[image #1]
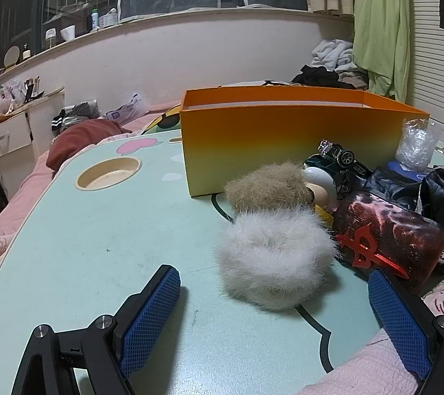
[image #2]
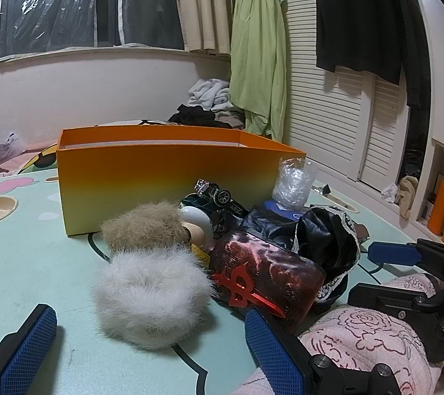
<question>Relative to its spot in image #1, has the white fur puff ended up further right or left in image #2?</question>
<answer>left</answer>
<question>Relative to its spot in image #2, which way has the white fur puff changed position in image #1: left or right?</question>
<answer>right</answer>
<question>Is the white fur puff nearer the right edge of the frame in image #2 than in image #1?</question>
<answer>no</answer>
